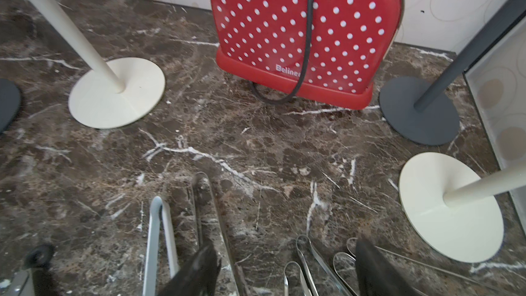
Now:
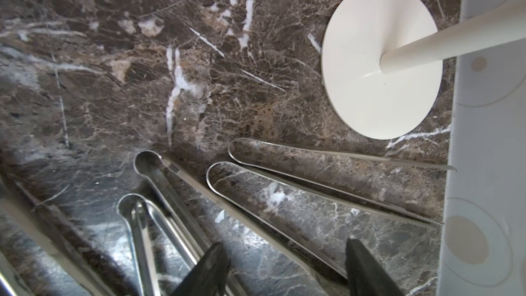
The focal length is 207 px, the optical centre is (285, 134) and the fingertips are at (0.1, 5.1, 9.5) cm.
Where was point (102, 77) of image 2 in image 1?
[279, 193]
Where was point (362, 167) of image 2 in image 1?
[451, 286]
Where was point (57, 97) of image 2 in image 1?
[258, 201]
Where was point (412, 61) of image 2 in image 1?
[468, 197]
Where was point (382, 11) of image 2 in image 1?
[436, 168]
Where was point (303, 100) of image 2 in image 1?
[390, 220]
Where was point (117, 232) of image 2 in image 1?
out of view
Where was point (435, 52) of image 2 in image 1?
[484, 190]
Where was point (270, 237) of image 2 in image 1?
out of view
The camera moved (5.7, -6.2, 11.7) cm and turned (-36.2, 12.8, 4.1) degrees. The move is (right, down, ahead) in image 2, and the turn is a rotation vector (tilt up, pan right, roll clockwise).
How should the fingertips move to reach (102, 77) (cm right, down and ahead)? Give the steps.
Match in image 1: (279, 193)
Lens distortion: small
Corrected for the turn = (279, 193) rotated by (36.2, -12.8, -4.1) degrees = (229, 59)
Disparity in x = 229 - 102 = 127 px
Pixels from centre = 229 - 285 = -56 px
Depth = (focal length * move right - pixels from centre * move ahead) / disparity = (207 * 5.7 - (-56) * 11.7) / 127 = (1179.9 - (-655.2)) / 127 = 1835.1 / 127 = 14.4 cm
Right of the camera ~ -12.8 cm
Down from the camera ~ -3.7 cm
From the fingertips = (right, down, depth) - fingertips = (-12.8, -3.7, 14.4) - (0.1, 5.1, 9.5) = (-12.9, -8.8, 4.9) cm
Is that point where the fingertips would close? no
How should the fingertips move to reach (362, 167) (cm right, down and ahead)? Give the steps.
Match in image 1: (451, 286)
Lens distortion: small, but non-square pixels can throw off triangulation
Estimated depth ~ 20.9 cm
Right of the camera ~ 7.8 cm
Down from the camera ~ 3.1 cm
From the fingertips = (right, down, depth) - fingertips = (7.8, 3.1, 20.9) - (0.1, 5.1, 9.5) = (7.7, -2.0, 11.4) cm
Is that point where the fingertips would close? no
